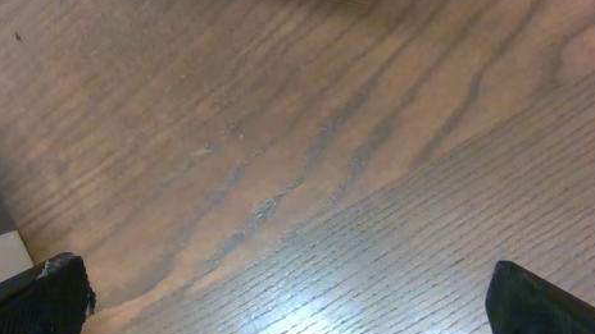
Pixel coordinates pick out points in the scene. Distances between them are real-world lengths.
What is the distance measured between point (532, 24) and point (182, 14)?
17.5cm

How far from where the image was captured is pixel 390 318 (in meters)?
0.225

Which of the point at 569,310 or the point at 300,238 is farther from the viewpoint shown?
the point at 300,238

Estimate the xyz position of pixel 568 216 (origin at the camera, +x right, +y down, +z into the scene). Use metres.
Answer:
(0.132, 0.024, 0.208)

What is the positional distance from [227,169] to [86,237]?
3.74 inches

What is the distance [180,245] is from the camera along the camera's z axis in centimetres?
23.3

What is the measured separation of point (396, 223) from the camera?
0.714 feet

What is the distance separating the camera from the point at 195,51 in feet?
0.712

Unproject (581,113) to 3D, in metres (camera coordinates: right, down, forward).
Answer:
(0.135, -0.026, 0.200)

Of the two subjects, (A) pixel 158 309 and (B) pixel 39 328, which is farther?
(A) pixel 158 309

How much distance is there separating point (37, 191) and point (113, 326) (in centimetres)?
9.1

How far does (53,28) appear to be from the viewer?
0.224 metres

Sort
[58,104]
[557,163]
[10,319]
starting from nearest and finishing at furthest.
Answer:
[10,319], [557,163], [58,104]

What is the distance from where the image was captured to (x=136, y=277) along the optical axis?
0.239m

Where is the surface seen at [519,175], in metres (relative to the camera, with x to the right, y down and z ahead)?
(0.109, 0.004, 0.208)

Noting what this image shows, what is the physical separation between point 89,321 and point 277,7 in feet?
0.693

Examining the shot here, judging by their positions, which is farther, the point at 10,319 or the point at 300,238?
the point at 300,238

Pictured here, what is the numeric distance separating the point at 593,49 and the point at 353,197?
0.133m

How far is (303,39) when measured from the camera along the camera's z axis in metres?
0.210

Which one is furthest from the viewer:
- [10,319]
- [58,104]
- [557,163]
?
[58,104]

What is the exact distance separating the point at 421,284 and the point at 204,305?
118mm

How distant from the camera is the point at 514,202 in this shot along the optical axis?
0.688 feet

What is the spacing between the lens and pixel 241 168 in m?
0.223
